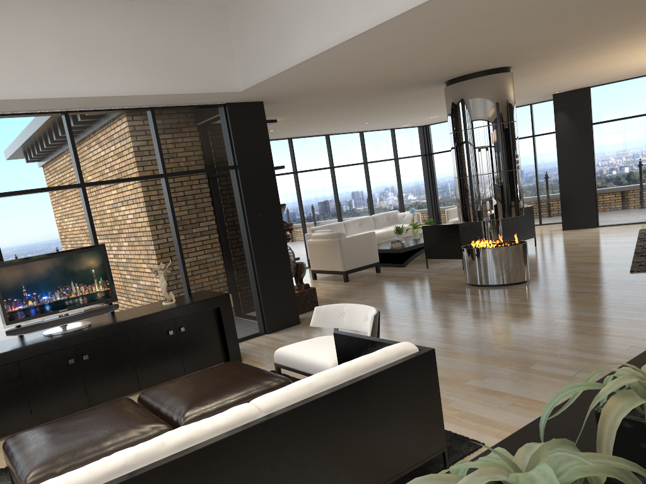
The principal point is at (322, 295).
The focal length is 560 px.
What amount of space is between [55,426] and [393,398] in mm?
2099

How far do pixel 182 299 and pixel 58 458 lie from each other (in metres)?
2.95

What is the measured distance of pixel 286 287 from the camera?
6.91 meters

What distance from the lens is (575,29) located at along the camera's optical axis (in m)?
5.30

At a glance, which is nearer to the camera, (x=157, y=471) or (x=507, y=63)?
(x=157, y=471)

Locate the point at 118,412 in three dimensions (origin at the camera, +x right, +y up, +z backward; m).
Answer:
(-1.27, -0.73, -3.47)

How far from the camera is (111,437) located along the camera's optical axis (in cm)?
313

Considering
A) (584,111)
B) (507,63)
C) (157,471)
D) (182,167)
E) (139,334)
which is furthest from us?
(584,111)

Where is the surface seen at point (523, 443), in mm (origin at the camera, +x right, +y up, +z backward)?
(417, -307, -1155)

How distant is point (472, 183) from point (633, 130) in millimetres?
5439

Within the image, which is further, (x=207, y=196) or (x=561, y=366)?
(x=207, y=196)

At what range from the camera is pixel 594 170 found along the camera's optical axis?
11.0 metres

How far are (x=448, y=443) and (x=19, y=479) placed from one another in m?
2.40

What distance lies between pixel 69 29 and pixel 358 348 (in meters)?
3.82

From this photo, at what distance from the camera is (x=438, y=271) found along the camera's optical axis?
9.20 m

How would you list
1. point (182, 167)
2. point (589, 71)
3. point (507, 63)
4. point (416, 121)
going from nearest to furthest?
1. point (182, 167)
2. point (507, 63)
3. point (589, 71)
4. point (416, 121)

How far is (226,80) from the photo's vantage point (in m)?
5.67

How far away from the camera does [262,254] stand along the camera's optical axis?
6.68 m

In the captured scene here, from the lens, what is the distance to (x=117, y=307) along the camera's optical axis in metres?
5.34

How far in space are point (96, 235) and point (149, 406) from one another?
256cm

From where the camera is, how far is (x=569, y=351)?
463 cm

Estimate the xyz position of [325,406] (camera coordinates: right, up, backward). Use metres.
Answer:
(0.01, -0.50, -2.48)

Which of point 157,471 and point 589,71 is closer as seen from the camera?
point 157,471
